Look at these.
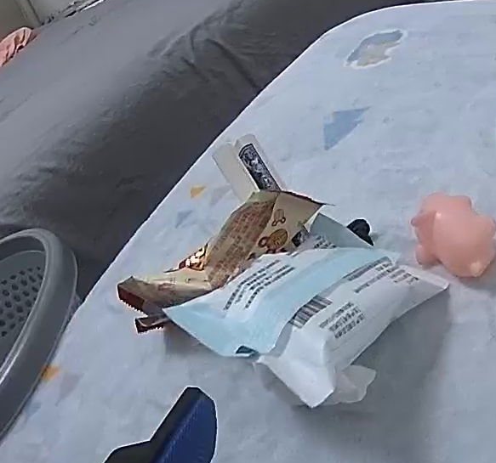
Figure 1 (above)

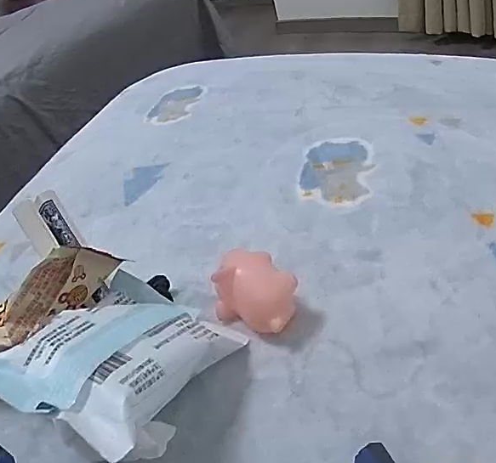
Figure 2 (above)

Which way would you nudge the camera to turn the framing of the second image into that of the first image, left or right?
Left
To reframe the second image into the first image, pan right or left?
Left
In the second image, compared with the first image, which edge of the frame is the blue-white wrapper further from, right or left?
Right
